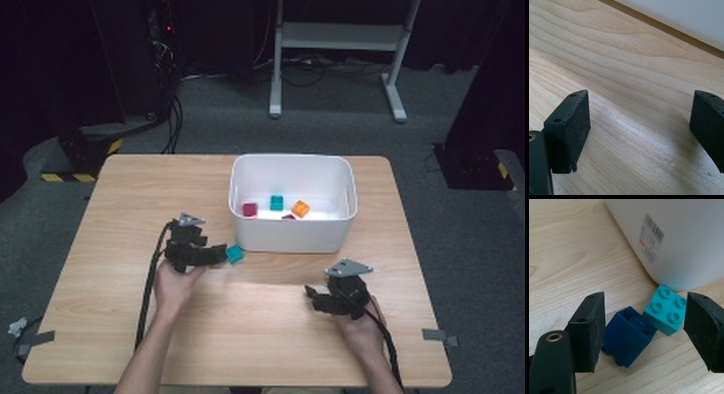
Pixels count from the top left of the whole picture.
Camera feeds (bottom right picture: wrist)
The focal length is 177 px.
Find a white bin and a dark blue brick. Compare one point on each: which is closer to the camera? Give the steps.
White bin: pixel (715, 235), depth ≈ 10.0 cm
Dark blue brick: pixel (626, 336), depth ≈ 12.5 cm
Comparison: 10.0 < 12.5
Answer: white bin
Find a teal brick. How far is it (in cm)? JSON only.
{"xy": [665, 309], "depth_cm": 14.8}
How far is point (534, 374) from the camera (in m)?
0.051
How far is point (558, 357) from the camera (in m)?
0.058
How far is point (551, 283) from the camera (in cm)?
16.2
